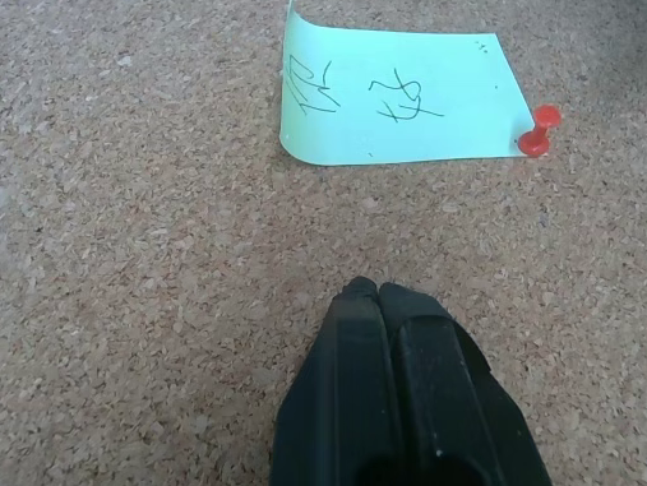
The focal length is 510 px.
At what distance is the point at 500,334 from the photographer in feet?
0.34

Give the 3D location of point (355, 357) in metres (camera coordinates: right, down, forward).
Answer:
(0.004, 0.016, 0.069)

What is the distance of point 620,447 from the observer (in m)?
0.09

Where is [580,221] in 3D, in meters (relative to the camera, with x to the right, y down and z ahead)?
(0.063, -0.005, 0.121)

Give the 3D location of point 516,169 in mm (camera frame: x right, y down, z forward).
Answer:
(50, -19, 130)

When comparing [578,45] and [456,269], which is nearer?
[456,269]

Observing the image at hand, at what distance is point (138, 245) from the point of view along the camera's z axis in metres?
0.11

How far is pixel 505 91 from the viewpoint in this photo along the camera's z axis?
5.75 inches

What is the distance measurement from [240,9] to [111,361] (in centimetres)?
12.0

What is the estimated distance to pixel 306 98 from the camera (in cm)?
14.1

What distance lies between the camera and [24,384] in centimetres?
9.6

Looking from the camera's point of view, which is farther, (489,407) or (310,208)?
(310,208)

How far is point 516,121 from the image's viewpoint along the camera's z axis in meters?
0.14

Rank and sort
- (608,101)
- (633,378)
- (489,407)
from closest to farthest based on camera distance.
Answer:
(489,407)
(633,378)
(608,101)

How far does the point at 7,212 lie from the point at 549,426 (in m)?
0.13

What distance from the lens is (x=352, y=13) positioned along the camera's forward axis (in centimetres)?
16.5

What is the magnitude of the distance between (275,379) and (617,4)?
0.17 m

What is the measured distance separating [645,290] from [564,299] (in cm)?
2.0

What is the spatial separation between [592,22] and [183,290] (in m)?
0.16

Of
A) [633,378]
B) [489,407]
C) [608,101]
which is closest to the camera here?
[489,407]

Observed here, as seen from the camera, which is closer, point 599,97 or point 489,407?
point 489,407

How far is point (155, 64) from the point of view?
14.8 cm

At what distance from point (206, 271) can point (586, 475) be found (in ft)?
0.28
